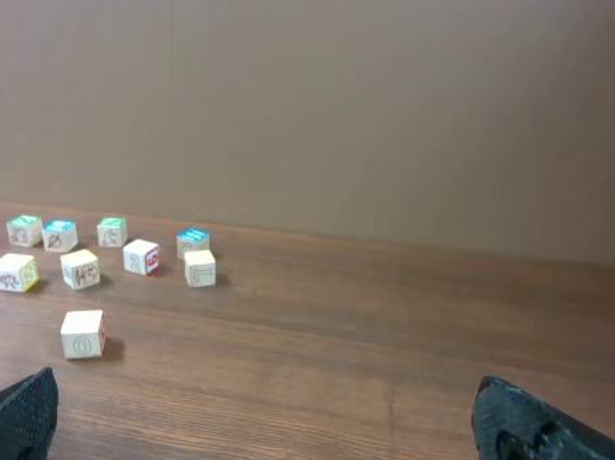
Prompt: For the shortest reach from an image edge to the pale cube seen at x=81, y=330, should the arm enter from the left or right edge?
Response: left

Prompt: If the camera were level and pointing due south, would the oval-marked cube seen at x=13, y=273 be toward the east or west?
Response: east

